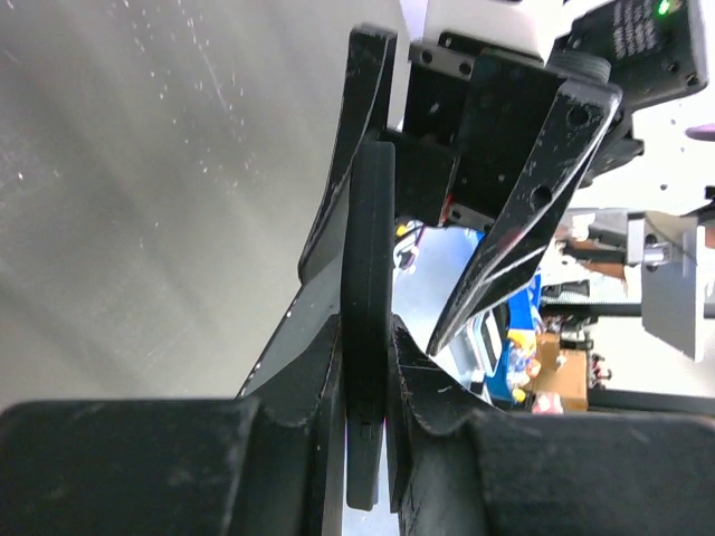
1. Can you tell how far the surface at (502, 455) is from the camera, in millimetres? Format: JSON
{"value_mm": 32}
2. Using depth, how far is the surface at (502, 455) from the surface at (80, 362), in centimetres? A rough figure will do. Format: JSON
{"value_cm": 25}
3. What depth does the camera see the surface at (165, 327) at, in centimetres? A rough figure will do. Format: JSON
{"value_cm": 27}
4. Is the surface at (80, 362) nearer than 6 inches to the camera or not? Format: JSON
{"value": false}
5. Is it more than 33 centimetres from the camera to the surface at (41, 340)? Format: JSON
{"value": false}
